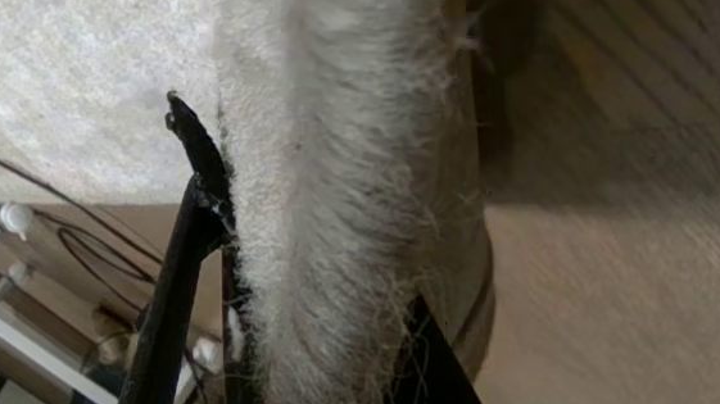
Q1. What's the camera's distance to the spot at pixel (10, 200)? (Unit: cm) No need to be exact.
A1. 115 cm

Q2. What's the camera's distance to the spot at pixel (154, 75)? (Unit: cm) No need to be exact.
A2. 50 cm

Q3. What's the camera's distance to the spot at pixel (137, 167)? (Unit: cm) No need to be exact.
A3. 68 cm

